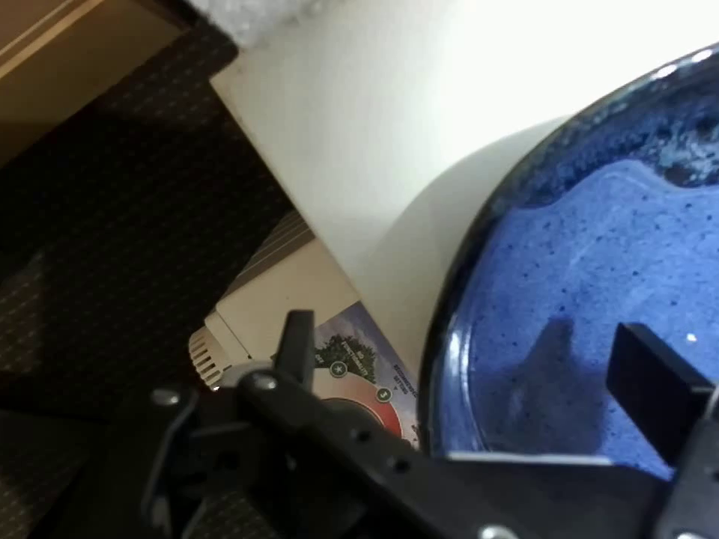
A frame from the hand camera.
In this photo, of the point at [188, 333] and the bowl at pixel [699, 254], the one closer to the camera is the bowl at pixel [699, 254].
The estimated depth of the point at [415, 476] from the camera is 8.2 centimetres.
The distance from the point at [487, 45] to the bowl at pixel [699, 254] is 9.4 centimetres.
